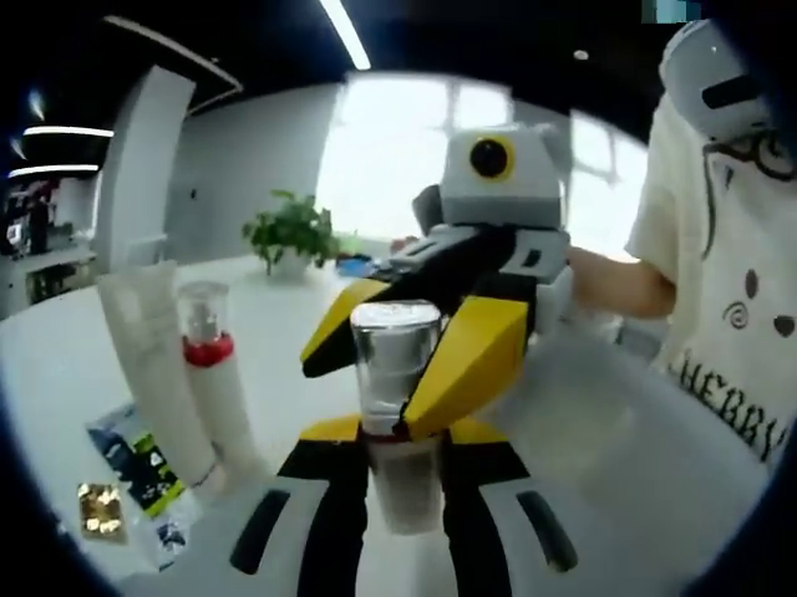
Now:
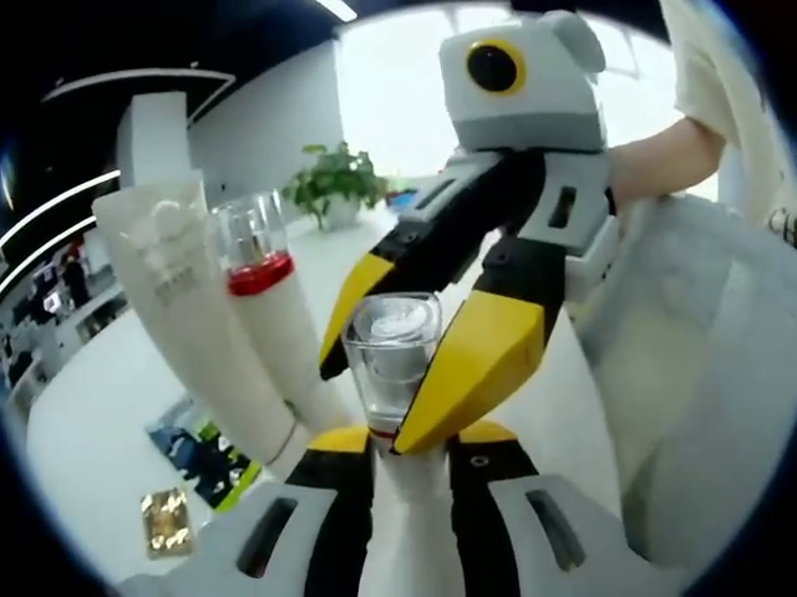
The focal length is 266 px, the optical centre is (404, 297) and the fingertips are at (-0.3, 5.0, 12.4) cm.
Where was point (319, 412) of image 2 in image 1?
[238, 455]
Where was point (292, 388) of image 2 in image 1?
[218, 435]
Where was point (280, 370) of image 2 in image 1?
[212, 421]
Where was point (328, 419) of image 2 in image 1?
[243, 463]
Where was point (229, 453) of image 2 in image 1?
[159, 469]
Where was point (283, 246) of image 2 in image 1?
[227, 333]
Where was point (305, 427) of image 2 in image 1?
[224, 465]
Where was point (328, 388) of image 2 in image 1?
[247, 439]
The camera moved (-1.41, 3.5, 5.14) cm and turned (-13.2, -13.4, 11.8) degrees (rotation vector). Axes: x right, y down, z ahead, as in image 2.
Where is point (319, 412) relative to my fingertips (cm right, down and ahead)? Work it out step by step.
Same point in image 1: (238, 455)
Lens distortion: too large to triangulate
Estimated depth ≈ 16.2 cm
Right of the camera ≈ -5.8 cm
Down from the camera ≈ 7.8 cm
Offset = (right, down, depth) - fingertips = (-5.8, 7.8, 16.2) - (-0.3, 5.0, 12.4) = (-5.5, 2.8, 3.8) cm
Is that point where the fingertips would close? no
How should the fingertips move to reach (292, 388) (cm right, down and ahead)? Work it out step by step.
Same point in image 1: (218, 435)
Lens distortion: too large to triangulate
Estimated depth ≈ 14.4 cm
Right of the camera ≈ -6.8 cm
Down from the camera ≈ 5.5 cm
Offset = (right, down, depth) - fingertips = (-6.8, 5.5, 14.4) - (-0.3, 5.0, 12.4) = (-6.5, 0.5, 2.0) cm
Is that point where the fingertips would close? no
